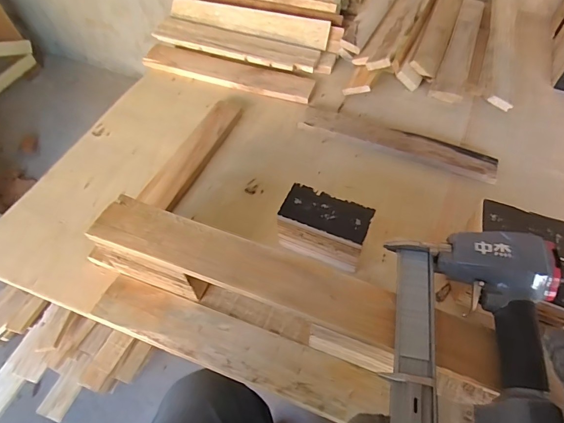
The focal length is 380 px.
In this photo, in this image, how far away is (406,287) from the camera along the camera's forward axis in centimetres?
37.5

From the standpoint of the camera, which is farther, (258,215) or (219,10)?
(219,10)

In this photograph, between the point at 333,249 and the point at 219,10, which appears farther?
the point at 219,10

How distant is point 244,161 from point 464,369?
444mm

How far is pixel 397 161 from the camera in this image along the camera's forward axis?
62.6cm

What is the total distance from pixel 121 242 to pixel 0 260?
0.249 metres

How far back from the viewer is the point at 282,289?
0.382 metres

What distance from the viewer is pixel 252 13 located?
82.8 centimetres

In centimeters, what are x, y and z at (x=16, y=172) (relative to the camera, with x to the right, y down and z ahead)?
(-102.5, -15.1, 156.9)

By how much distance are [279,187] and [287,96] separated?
0.701 ft

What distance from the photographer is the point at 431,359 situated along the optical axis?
0.336 meters

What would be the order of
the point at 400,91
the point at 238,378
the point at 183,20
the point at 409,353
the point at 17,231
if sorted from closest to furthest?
1. the point at 409,353
2. the point at 238,378
3. the point at 17,231
4. the point at 400,91
5. the point at 183,20

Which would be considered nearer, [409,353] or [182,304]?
[409,353]

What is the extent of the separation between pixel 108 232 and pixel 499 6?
0.873 m

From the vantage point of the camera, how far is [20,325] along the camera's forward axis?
1025 mm

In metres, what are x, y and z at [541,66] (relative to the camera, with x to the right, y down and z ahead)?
(0.550, -0.307, 0.747)

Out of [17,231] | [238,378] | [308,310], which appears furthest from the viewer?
[17,231]

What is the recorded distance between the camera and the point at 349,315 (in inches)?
14.72

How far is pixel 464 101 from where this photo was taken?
70.3 centimetres

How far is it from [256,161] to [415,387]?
16.88 inches

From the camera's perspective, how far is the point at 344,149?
64.4cm

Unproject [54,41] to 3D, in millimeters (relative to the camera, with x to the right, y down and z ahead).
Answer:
(-1151, -868, 2027)

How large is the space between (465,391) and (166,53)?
80.2 cm
